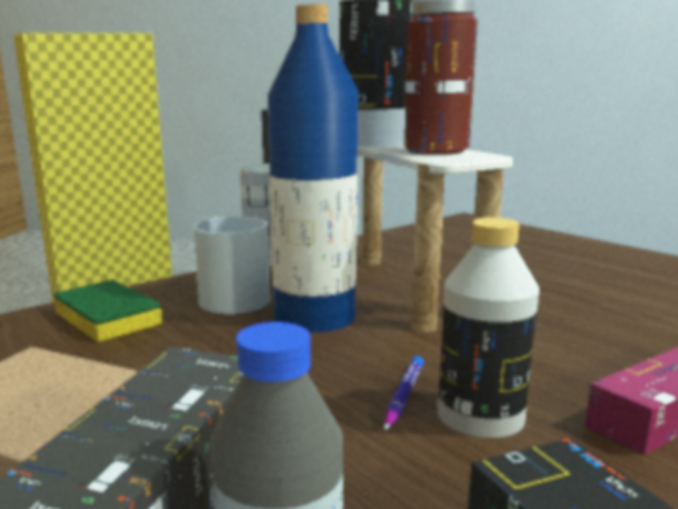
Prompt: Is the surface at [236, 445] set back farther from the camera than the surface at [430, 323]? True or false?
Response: false

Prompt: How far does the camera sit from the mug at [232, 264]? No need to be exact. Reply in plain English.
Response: Judging by eye, the mug at [232, 264] is 28 in from the camera.

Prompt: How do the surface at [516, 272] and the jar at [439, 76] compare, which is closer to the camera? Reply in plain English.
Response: Between the surface at [516, 272] and the jar at [439, 76], the one that comes first in depth is the surface at [516, 272].

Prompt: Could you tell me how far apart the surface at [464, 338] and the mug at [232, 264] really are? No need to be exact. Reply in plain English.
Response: Between the surface at [464, 338] and the mug at [232, 264], the distance is 12 in.

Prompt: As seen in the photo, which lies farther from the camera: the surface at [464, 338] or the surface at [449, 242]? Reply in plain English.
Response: Of the pair the surface at [464, 338] and the surface at [449, 242], the one farther out is the surface at [449, 242].

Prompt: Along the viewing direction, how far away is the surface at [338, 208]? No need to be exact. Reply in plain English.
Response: In camera coordinates, the surface at [338, 208] has a depth of 25 in.

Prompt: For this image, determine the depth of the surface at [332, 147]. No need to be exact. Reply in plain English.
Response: Seen from the camera, the surface at [332, 147] lies at a depth of 24 in.

